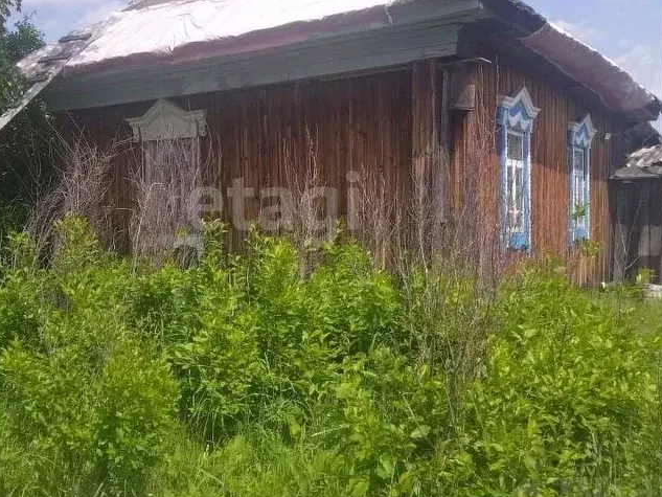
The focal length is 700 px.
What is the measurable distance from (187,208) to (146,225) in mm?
1035

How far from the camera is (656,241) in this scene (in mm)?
12279

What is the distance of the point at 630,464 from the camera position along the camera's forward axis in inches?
131

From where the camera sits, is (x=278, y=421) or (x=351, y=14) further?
(x=351, y=14)

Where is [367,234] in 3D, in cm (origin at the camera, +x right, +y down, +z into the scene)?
(33, -13, 659)

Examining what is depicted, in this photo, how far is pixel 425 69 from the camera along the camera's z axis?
6.51m

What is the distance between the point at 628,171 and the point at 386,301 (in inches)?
360

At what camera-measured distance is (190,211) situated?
755cm

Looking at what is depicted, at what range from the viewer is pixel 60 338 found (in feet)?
13.2

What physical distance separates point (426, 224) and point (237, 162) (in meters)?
2.81

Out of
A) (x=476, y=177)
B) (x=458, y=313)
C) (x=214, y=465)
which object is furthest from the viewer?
(x=476, y=177)

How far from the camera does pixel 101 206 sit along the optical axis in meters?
8.55

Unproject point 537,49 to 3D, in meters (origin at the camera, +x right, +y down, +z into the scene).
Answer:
(2.22, -2.15, 7.65)

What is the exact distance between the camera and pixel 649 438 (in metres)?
3.42

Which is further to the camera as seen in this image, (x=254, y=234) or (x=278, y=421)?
(x=254, y=234)

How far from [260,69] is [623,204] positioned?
7861 mm

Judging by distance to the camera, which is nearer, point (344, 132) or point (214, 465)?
point (214, 465)

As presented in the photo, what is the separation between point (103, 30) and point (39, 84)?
1486mm

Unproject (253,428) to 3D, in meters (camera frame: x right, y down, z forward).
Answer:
(-0.47, 1.08, 4.31)

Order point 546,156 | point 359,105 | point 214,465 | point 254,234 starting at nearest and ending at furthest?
point 214,465 < point 254,234 < point 359,105 < point 546,156

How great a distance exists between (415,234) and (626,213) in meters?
7.62

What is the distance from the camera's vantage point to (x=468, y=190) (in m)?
4.60

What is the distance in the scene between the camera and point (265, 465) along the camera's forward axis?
13.0 feet
